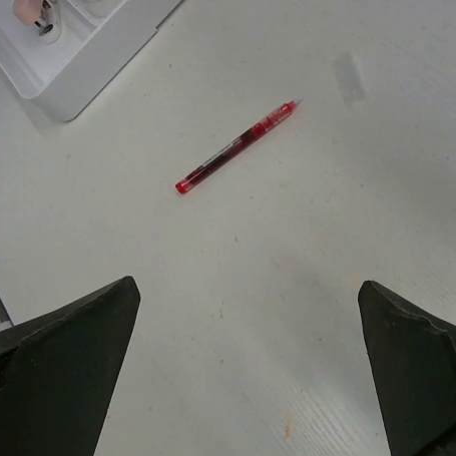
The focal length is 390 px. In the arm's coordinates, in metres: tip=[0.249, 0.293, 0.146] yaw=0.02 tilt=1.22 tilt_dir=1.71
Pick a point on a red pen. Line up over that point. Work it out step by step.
Red pen: pixel (280, 114)
Going straight down, the gripper lands at: (314, 327)
Gap right in the picture ≈ -0.019 m
Gap up in the picture ≈ 0.163 m
Picture right, in the arm's axes = (cos(yaw), sin(yaw)) = (cos(0.02), sin(0.02)) = (1.000, 0.020)
Picture up, in the arm's axes = (-sin(yaw), cos(yaw)) = (-0.020, 1.000)
Move = gap right × picture right + gap up × picture up = -0.019 × (1.000, 0.020) + 0.163 × (-0.020, 1.000) = (-0.022, 0.163) m
Goal = tip + move = (0.249, 0.293) + (-0.022, 0.163) = (0.227, 0.456) m
Distance to move = √((-0.022)² + 0.163²) = 0.164 m
Lined up before moving (within 0.02 m)? 0.164 ≥ 0.02, so no
